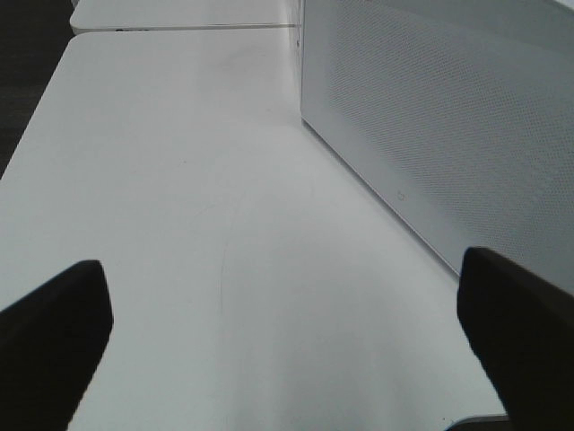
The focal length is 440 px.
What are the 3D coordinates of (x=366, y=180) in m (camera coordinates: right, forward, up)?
(0.083, 0.452, 0.015)

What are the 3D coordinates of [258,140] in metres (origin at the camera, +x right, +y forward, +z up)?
(-0.030, 0.503, 0.063)

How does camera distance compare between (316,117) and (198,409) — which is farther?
(316,117)

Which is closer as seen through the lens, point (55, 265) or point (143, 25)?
point (55, 265)

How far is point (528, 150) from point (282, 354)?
0.220m

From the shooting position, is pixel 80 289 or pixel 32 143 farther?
pixel 32 143

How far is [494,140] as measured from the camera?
290 millimetres

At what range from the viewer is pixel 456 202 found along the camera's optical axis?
344 mm

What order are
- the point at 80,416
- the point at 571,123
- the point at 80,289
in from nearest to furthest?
the point at 80,289 → the point at 571,123 → the point at 80,416

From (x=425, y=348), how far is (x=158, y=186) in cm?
29.4

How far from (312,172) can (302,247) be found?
0.096 m

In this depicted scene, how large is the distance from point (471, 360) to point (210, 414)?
0.194m

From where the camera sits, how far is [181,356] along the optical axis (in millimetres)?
338

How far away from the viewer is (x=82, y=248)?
40.7cm

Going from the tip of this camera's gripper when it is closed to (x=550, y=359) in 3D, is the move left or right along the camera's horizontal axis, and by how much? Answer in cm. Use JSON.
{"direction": "right", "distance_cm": 5.1}

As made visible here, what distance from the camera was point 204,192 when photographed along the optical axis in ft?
1.480

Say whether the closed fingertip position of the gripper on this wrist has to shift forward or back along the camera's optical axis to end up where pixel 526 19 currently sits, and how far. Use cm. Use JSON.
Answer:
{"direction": "forward", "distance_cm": 12.0}

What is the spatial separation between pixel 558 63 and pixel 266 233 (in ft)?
0.862

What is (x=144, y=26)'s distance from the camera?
682mm

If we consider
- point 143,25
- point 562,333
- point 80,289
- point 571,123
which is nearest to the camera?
point 562,333

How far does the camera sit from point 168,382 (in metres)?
0.325

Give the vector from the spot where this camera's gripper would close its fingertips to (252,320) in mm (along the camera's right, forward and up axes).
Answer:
(-26, 235, -68)

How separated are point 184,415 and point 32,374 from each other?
0.250m

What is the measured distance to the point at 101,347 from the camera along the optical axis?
0.117 metres

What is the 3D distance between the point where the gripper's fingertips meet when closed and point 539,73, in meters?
0.212

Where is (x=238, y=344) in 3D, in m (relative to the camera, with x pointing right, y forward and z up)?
(-0.036, 0.343, -0.114)

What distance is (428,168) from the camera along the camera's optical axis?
1.178 feet
